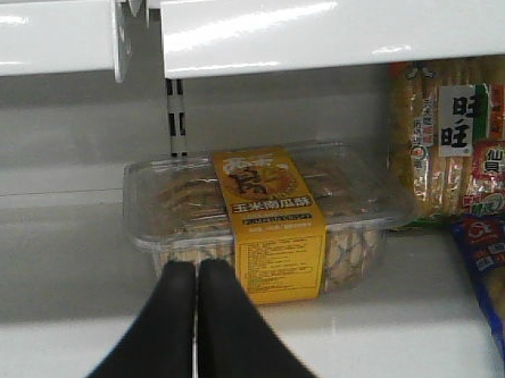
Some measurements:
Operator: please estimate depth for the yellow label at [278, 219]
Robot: Looks like 44.0 centimeters.
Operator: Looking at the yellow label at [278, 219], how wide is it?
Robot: Maybe 7.1 centimeters.
